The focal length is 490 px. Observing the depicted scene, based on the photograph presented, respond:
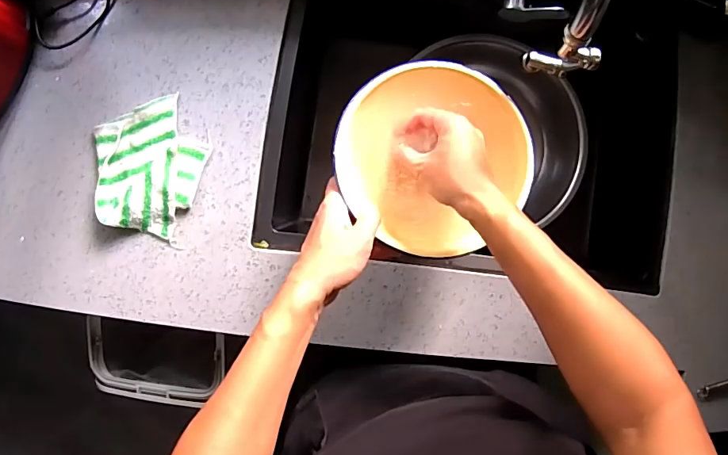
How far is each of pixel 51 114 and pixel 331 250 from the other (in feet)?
1.72

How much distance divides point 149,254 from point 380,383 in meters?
0.36

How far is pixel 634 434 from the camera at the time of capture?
0.30 metres

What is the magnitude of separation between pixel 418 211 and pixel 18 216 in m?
0.61

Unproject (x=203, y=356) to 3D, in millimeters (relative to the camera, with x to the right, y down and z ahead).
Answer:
(-306, 233, 863)

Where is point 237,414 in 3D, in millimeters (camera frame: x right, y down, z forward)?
(-115, 160, 398)

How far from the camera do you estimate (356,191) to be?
50.8cm

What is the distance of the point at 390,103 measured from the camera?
549mm

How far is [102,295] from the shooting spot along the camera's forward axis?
25.16 inches

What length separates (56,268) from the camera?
24.78 inches

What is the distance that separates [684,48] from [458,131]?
494 mm

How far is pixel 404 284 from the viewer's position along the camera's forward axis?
0.64 m

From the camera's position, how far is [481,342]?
0.65m

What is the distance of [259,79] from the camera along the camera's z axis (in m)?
0.63

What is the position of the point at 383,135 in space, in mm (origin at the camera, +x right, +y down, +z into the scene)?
(21, -101, 535)

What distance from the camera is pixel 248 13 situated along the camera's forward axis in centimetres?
63.5
